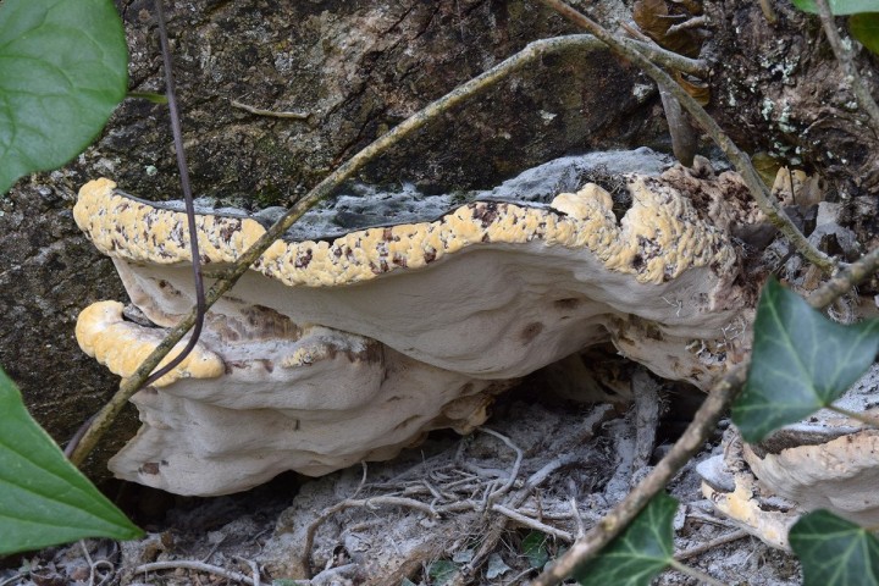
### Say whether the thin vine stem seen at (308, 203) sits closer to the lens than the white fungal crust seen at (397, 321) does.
yep

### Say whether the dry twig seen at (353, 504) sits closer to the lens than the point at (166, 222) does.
nope

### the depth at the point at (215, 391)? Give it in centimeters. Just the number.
58.5

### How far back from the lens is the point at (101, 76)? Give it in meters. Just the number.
0.447

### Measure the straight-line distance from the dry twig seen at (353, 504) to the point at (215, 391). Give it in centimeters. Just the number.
14.9

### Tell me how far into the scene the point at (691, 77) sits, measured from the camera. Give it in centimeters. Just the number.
54.9

